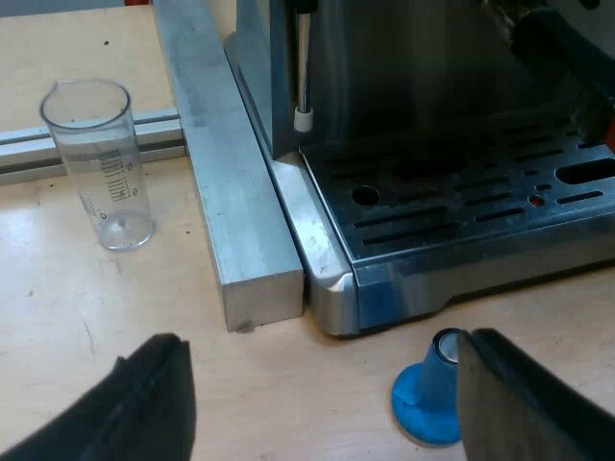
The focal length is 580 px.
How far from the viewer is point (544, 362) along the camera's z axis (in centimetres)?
37.8

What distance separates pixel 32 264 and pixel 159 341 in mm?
352

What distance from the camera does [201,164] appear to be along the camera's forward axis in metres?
0.42

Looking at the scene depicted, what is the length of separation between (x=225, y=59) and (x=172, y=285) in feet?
0.70

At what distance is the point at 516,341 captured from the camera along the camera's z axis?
387 mm

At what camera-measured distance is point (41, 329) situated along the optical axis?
0.38m

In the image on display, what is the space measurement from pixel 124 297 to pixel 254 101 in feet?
0.58

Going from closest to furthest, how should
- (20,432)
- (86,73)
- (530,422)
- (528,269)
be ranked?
1. (530,422)
2. (20,432)
3. (528,269)
4. (86,73)

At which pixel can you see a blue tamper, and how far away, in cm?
[430,399], 32.5 cm

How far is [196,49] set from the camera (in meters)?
0.51

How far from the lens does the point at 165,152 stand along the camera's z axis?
492 millimetres

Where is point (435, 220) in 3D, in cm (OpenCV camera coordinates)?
(7.9, -1.6, 38.1)

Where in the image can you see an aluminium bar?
(226, 182)

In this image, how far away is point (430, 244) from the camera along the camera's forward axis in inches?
14.45

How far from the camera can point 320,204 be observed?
1.277ft

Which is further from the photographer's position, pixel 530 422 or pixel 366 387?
pixel 366 387

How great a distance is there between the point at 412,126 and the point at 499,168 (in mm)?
70

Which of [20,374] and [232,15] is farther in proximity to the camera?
[232,15]

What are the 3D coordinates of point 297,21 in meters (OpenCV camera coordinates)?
(-0.011, -0.131, 0.342)

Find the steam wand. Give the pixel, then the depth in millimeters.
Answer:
(304,67), 364 millimeters

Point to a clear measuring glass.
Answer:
[101,163]
